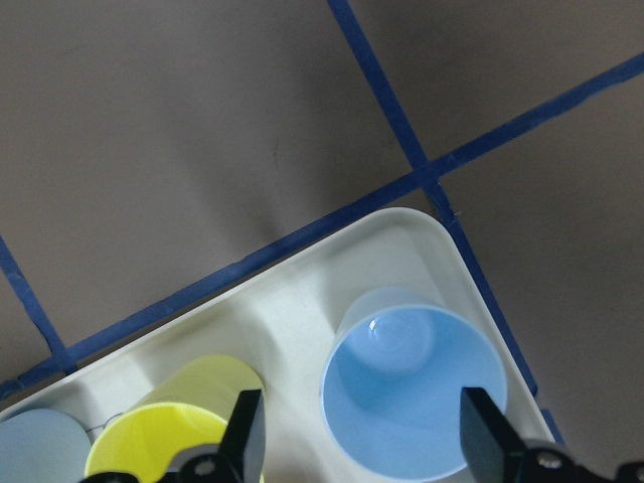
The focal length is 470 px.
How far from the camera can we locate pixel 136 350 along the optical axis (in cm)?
27.5

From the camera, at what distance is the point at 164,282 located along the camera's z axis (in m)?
0.273

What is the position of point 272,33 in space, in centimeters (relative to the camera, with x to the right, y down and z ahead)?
(-2.9, -11.5, 25.7)

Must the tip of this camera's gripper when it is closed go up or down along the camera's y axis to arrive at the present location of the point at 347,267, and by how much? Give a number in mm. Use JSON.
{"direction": "up", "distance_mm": 44}

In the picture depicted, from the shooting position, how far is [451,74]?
0.259m

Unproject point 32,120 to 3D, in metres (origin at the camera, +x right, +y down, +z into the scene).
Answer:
(-0.165, -0.070, 0.263)

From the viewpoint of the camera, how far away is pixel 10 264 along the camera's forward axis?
0.272 metres

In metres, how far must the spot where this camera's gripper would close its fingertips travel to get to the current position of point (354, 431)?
0.062

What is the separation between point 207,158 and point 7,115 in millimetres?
116

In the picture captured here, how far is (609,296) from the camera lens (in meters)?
0.273

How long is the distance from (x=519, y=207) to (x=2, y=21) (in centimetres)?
30.8

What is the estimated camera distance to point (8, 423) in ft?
0.833

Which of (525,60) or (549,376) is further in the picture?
(549,376)

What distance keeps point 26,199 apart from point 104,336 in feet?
0.297

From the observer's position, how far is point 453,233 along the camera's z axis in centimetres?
27.0

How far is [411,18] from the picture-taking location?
0.256 meters

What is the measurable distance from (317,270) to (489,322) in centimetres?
10.3

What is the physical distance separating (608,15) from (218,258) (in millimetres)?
256

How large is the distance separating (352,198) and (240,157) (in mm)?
68

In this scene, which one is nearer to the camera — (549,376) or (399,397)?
(399,397)

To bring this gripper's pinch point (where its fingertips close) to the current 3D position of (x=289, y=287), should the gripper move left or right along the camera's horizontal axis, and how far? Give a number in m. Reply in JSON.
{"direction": "left", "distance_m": 0.033}

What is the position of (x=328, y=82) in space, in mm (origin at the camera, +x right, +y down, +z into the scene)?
(2, -90, 260)

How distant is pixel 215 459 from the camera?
0.367ft

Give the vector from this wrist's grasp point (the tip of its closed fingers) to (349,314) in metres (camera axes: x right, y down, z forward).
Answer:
(0.001, -0.018, 0.099)
